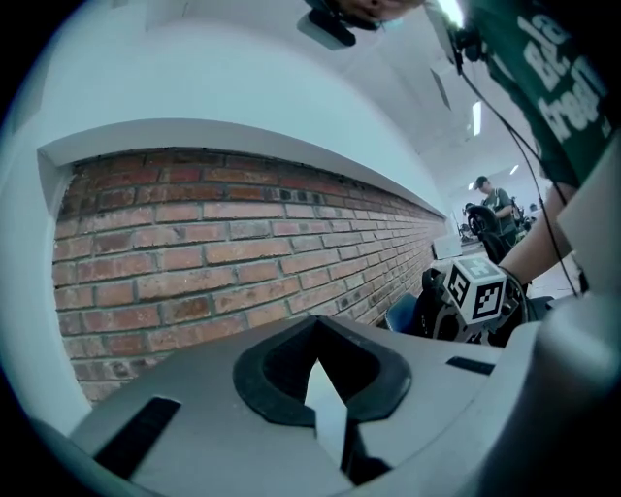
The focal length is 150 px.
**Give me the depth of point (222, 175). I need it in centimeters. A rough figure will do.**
37 centimeters

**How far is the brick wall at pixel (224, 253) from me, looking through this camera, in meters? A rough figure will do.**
0.34 meters

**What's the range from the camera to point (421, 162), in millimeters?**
2224 millimeters

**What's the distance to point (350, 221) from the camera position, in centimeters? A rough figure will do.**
64 centimeters

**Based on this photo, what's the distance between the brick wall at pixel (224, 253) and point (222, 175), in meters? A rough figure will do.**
0.24 meters

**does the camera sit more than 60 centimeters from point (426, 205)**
Yes

